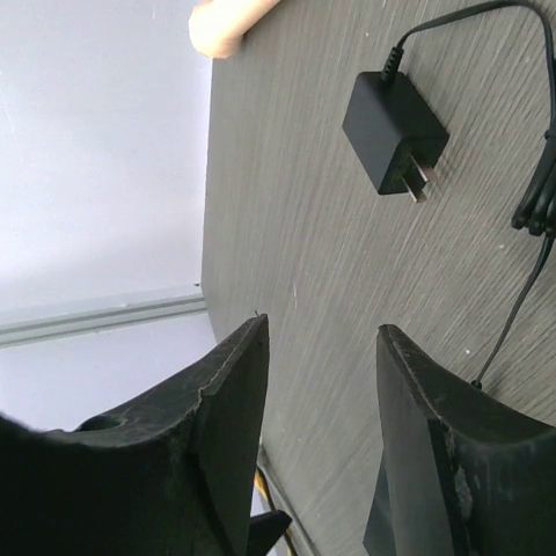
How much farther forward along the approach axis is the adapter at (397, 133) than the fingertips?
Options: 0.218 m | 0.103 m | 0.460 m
0.103 m
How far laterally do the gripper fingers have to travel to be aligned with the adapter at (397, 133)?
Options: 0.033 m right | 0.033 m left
0.033 m right
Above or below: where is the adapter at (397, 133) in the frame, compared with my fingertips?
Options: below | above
above
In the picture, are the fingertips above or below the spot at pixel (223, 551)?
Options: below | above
above
